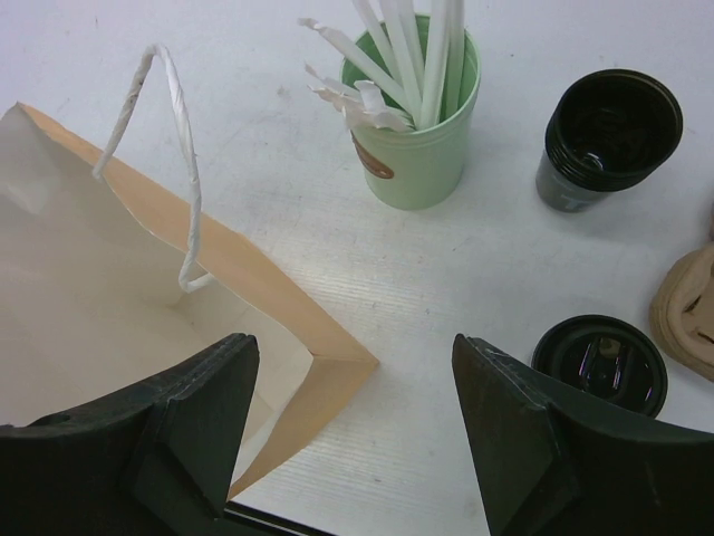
distance from camera to the surface at [403, 475]? (in cm)
=> 41 cm
Guess how far the coffee cup at [609, 140] is from the lens. (in cm)
=> 38 cm
Which is more close to camera, the surface at [305, 35] or the surface at [683, 300]?
=> The surface at [683, 300]
If I'm looking through this camera, how far away is the cardboard carrier at [691, 314]? (in cm)
=> 37 cm
From the camera, how far is the surface at [330, 480]? (in cm)
=> 42 cm
Give me the depth of the green cup at [415, 158]. (in cm)
=> 35 cm
Tell me how far into the scene the surface at [559, 504] sits, measured from the camera. (in cm)
=> 7 cm
